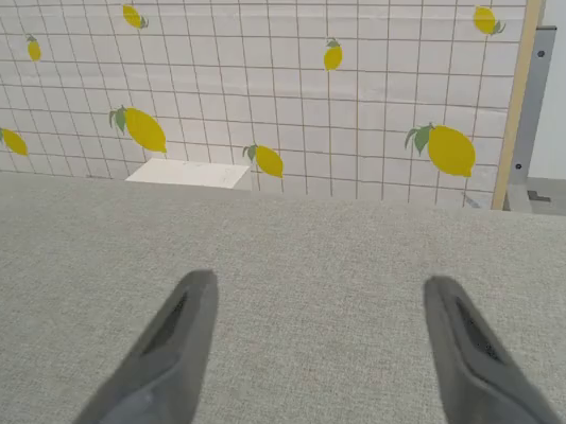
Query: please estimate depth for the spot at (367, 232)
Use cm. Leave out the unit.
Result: 39.0
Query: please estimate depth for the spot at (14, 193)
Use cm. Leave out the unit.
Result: 49.8
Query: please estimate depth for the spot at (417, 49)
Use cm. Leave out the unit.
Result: 81.9
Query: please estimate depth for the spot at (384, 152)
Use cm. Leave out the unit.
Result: 91.9
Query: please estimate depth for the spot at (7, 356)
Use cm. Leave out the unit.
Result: 29.5
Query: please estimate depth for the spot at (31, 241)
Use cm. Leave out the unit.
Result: 40.7
